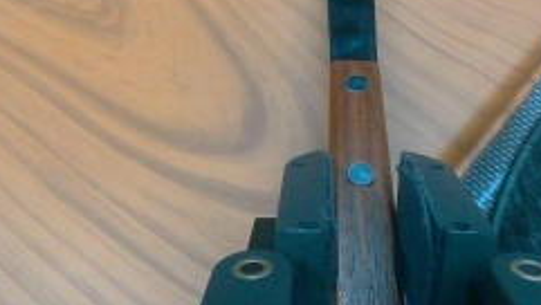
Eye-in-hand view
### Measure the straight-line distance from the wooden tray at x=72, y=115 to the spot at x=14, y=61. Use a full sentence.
The distance of the wooden tray at x=72, y=115 from the spot at x=14, y=61 is about 1.2 inches.

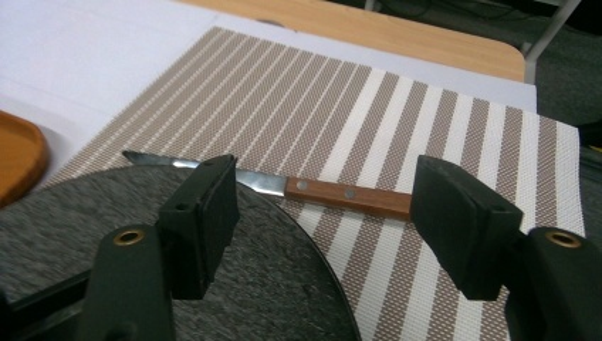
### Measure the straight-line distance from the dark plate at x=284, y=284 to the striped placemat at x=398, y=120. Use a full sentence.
The distance of the dark plate at x=284, y=284 from the striped placemat at x=398, y=120 is about 5.5 inches.

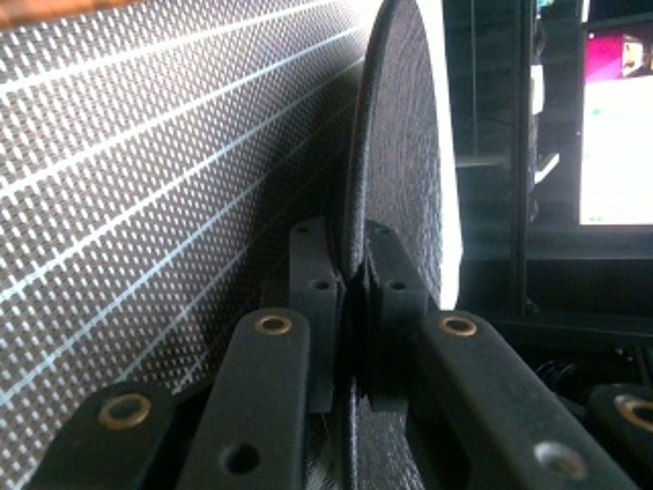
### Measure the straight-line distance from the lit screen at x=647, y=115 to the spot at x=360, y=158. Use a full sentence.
The distance of the lit screen at x=647, y=115 from the spot at x=360, y=158 is about 64.9 inches.

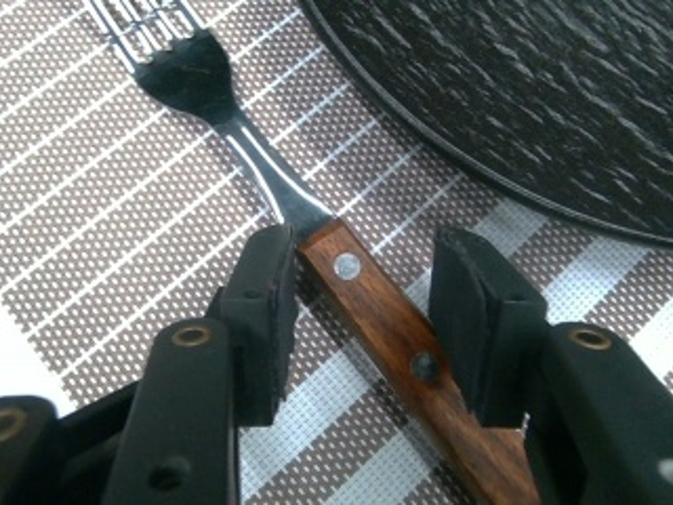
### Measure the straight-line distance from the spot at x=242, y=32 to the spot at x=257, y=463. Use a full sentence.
The distance of the spot at x=242, y=32 from the spot at x=257, y=463 is about 4.3 inches.

